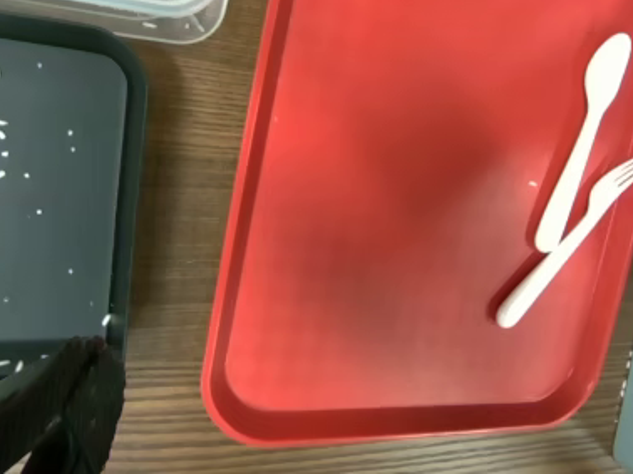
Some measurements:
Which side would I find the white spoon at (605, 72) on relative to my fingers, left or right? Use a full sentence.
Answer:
With respect to the fingers, the white spoon at (605, 72) is located on the right.
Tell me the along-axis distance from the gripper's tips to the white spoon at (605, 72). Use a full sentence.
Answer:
Ignoring sideways offset, the white spoon at (605, 72) is ahead of the fingertips along the gripper's pointing direction by 11.8 inches.
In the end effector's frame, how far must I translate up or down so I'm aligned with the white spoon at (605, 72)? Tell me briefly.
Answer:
Shift 1.2 inches down.
